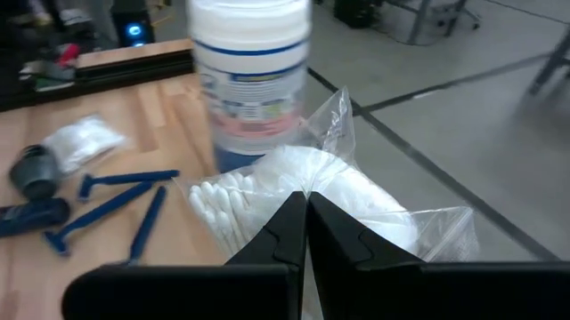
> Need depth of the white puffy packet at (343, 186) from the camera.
0.152 m
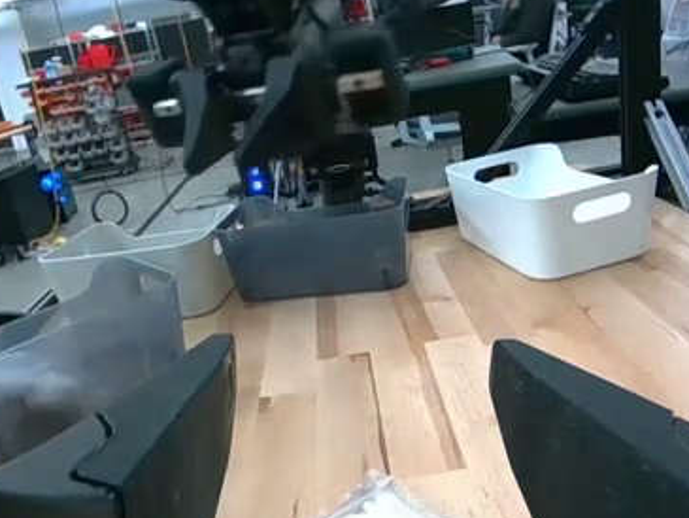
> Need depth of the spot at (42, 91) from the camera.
3.620 m
